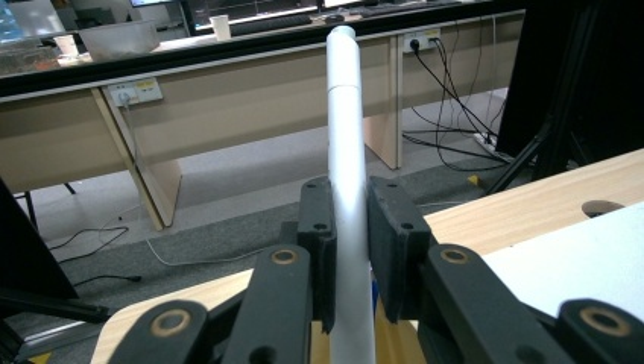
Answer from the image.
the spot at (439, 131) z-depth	80 in
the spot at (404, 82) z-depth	61 in
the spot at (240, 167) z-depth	79 in
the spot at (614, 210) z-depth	15 in
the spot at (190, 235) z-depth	59 in
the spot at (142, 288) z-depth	49 in
